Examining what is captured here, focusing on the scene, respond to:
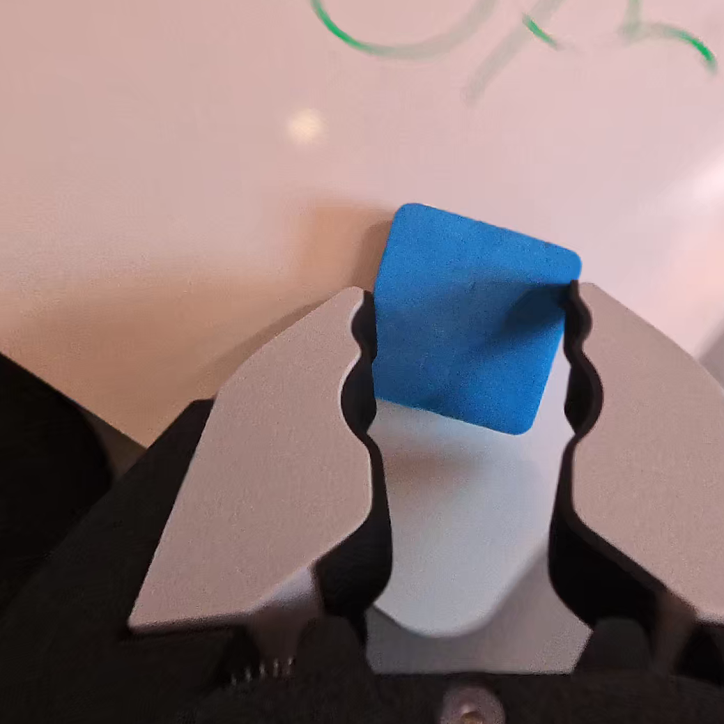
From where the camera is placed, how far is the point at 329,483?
3.18 inches

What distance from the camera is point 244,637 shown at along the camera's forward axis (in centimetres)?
6.7

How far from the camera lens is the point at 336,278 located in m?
0.166

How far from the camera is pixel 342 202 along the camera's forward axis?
16.1 centimetres

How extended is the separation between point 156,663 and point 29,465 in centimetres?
12.7

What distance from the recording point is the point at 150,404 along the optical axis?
18.2cm

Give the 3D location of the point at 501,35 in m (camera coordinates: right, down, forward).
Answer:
(0.039, -0.091, 0.146)

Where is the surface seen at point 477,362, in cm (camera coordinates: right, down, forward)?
(3.1, 0.0, 13.9)

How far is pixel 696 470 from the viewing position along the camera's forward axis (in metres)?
0.072

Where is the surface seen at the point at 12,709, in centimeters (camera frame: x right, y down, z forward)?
(-3.2, 3.3, 6.4)

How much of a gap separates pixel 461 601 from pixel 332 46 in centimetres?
16.8

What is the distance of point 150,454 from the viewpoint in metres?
0.091

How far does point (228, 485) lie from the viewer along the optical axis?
0.083 meters

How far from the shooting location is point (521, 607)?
174mm
